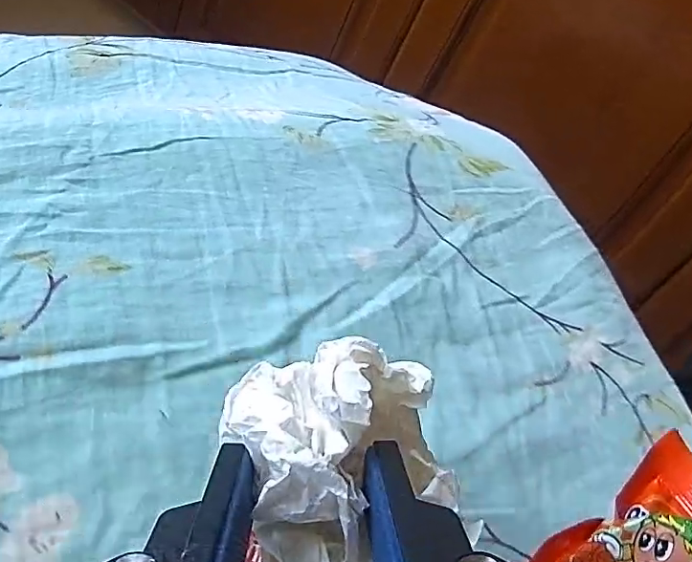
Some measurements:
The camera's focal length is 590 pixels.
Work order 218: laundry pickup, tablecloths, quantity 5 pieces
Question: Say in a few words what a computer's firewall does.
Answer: Filters network traffic

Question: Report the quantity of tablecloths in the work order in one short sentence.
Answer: The work order lists 5 pieces.

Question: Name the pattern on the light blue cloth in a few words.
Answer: Branches with leaves and flowers

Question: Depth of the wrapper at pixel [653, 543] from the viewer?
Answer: 5.4 inches.

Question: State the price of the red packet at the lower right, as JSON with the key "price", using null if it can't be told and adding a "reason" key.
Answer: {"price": null, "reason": "The price can't be told from the photo."}

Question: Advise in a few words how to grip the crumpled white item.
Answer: Gently, to avoid tearing it

